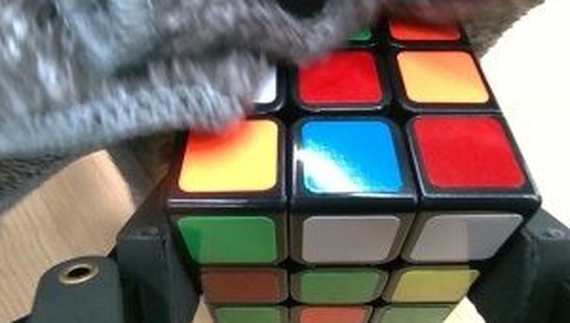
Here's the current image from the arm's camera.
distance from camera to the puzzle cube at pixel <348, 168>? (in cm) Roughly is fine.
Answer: It's roughly 7 centimetres from the lens.
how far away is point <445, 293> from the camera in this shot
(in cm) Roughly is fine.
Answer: Depth: 9 centimetres.
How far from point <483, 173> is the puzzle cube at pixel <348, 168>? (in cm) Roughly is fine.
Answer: Close to 2 centimetres.
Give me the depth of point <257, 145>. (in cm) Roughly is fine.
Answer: It's 7 centimetres away.
